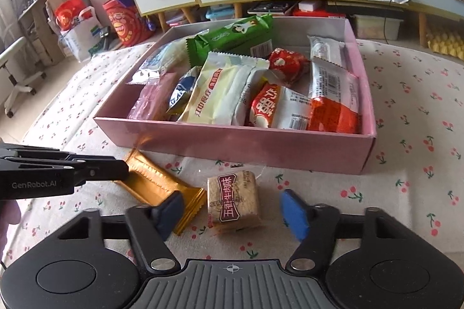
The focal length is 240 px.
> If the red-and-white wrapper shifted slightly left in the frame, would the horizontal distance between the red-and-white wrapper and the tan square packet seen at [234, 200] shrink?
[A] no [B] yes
[B] yes
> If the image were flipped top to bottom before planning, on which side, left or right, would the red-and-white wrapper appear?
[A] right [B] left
[A] right
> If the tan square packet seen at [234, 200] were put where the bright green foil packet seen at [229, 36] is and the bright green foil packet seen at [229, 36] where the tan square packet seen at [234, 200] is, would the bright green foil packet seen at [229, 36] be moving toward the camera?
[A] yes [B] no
[A] yes
